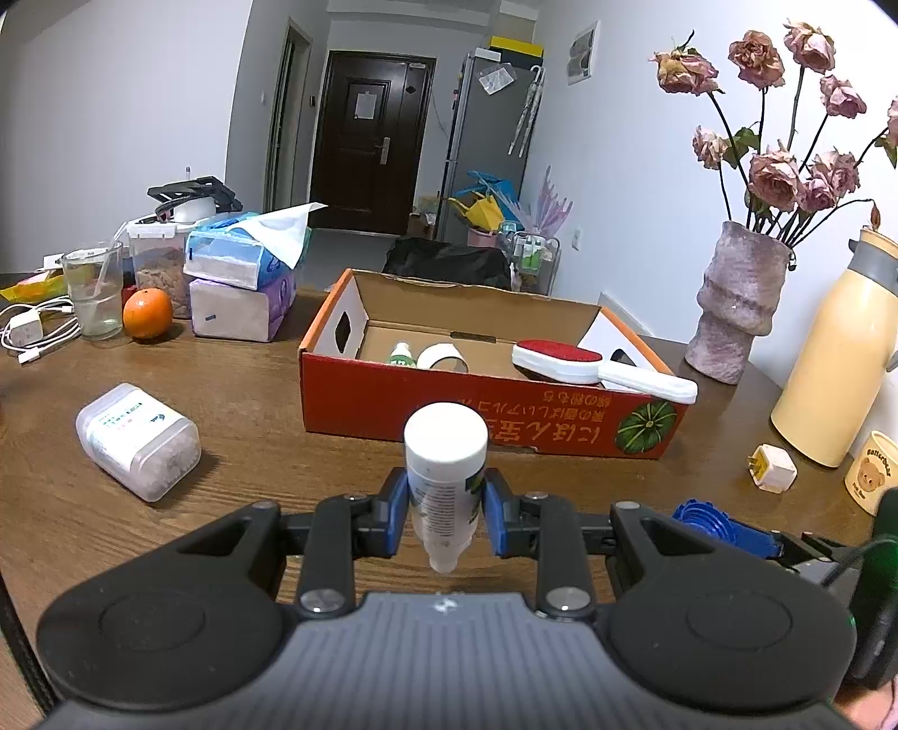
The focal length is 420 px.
The red cardboard box at x=374, y=401 lies at a distance from the wooden table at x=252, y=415 of about 112 mm.
The breadth of the small white bottle is about 23 mm.
Of the wooden table and the small white bottle, the one with the larger depth is the wooden table.
